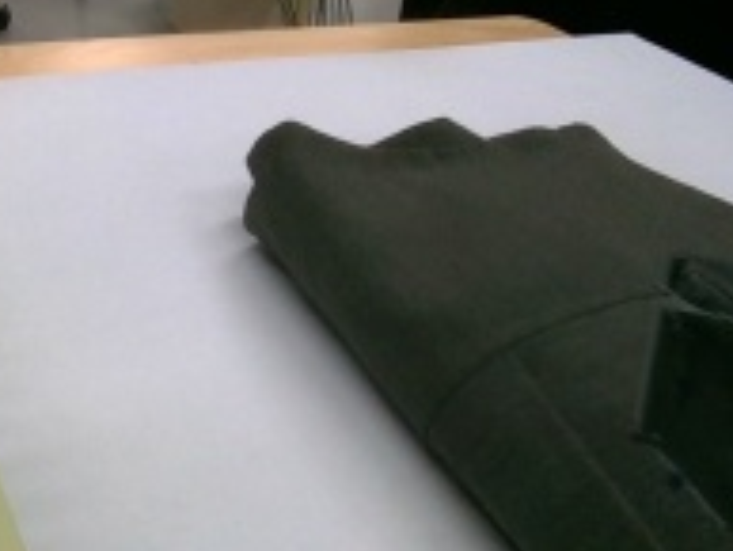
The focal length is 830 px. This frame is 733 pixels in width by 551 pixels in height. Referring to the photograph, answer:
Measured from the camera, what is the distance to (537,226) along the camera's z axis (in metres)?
0.320

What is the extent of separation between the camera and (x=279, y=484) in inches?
9.70

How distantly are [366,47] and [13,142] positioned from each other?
32.8 cm

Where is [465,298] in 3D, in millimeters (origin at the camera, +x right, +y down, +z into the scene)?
(30, 7, 273)

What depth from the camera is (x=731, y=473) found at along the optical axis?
0.094 meters

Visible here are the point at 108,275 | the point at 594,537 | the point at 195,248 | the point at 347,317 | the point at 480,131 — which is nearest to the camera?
the point at 594,537

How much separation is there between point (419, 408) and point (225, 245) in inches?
4.82

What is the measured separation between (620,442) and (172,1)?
2.194 metres

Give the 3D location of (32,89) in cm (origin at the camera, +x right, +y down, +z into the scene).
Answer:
(-17.7, -9.9, 41.3)

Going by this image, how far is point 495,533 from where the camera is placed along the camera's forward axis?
25.4cm

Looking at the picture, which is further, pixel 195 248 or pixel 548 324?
pixel 195 248

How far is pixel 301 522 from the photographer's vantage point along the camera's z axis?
0.780 ft

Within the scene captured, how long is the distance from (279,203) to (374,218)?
3.8 cm

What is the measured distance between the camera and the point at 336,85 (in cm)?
50.6

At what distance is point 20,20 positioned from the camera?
2008mm

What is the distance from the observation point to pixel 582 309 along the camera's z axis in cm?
27.1

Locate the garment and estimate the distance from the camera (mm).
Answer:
[537, 248], 303 mm

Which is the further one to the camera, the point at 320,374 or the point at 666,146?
the point at 666,146
